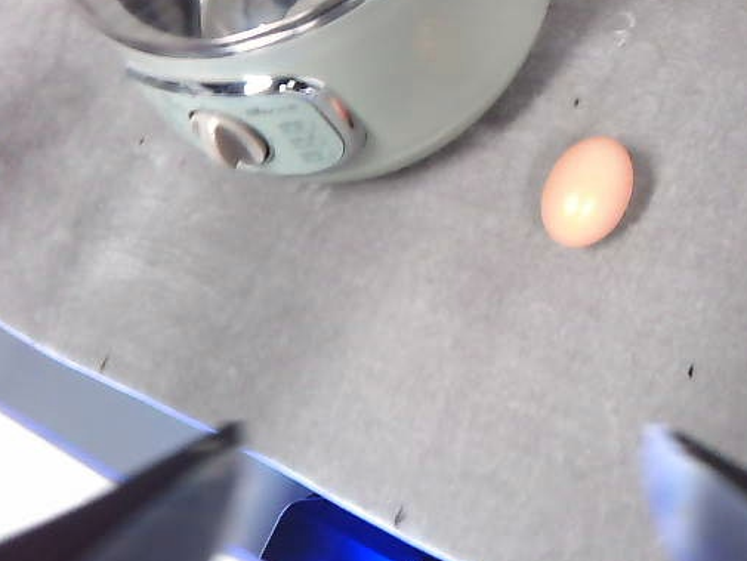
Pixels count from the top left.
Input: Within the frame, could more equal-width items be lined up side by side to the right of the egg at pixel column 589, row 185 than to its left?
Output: No.
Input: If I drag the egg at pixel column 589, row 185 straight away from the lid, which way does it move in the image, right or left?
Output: Right.
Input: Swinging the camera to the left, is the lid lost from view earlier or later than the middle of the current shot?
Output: Later.
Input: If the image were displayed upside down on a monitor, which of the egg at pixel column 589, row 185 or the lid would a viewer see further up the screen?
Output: The egg.
